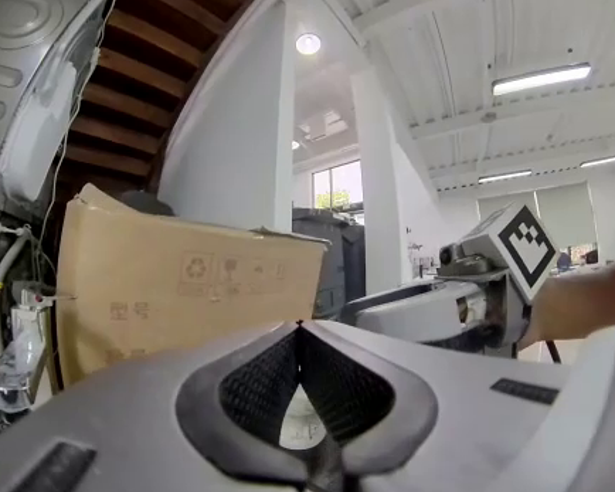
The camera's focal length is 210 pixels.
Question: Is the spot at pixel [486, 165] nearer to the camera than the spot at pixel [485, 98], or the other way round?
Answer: The spot at pixel [485, 98].

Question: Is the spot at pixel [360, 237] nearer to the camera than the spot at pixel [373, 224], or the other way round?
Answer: The spot at pixel [373, 224].

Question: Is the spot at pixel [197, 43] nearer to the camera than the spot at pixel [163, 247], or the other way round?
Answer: The spot at pixel [163, 247].

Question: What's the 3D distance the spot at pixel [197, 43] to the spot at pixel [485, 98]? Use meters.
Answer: 2.92 m.

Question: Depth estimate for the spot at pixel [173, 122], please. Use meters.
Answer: 1.39 m.

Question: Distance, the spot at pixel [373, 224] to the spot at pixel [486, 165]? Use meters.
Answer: 4.23 m.

